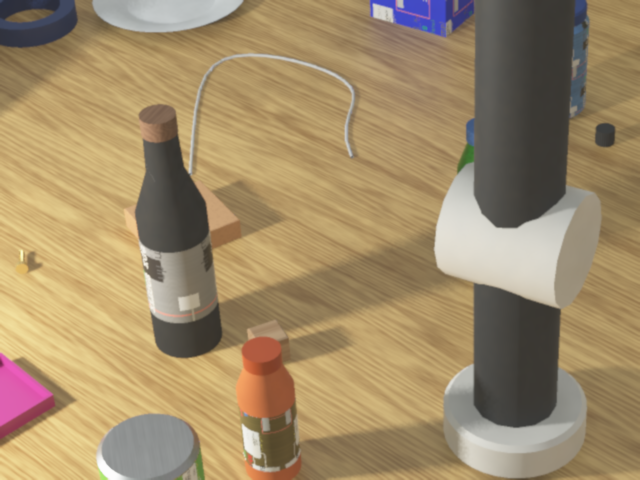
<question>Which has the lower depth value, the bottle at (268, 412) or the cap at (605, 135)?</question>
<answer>The bottle is the nearer one.</answer>
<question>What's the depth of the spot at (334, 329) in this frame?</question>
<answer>I'd estimate 137 centimetres.</answer>
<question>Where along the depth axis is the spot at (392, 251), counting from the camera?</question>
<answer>I'd estimate 145 centimetres.</answer>
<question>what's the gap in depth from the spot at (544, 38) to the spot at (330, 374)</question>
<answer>Looks like 32 centimetres.</answer>
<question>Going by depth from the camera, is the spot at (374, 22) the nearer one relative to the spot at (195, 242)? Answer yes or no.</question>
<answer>No</answer>
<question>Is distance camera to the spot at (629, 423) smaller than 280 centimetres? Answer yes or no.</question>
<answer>Yes</answer>
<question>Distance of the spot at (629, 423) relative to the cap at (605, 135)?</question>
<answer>40 centimetres or so.</answer>
